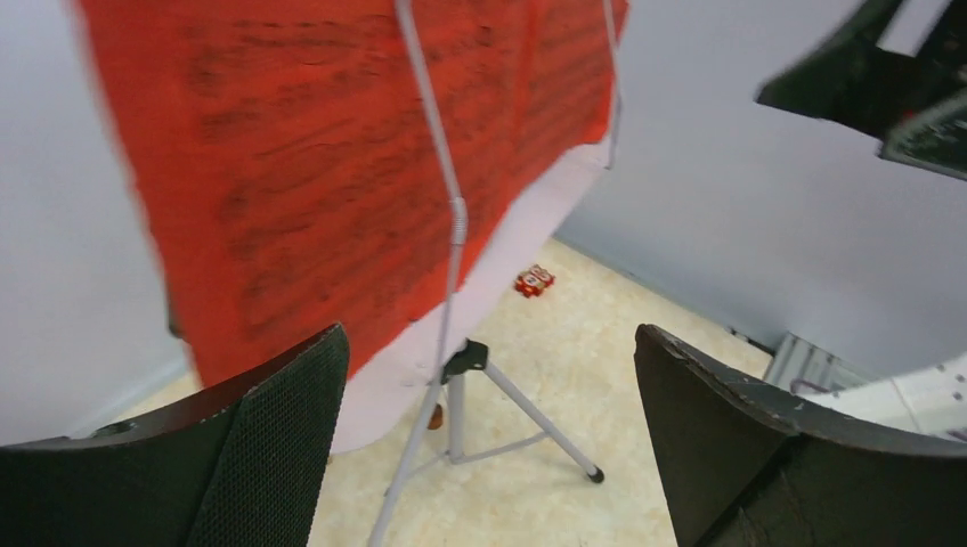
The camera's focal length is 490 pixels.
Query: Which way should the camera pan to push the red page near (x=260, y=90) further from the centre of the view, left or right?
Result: right
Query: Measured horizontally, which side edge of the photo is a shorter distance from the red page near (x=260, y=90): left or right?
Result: left
